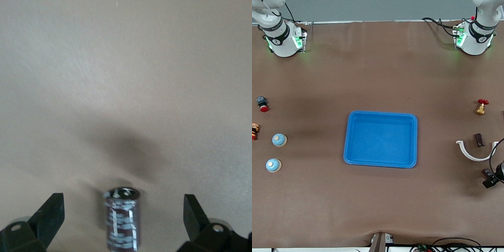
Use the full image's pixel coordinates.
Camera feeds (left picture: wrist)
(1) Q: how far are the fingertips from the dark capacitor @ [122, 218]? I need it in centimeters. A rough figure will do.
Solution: 1
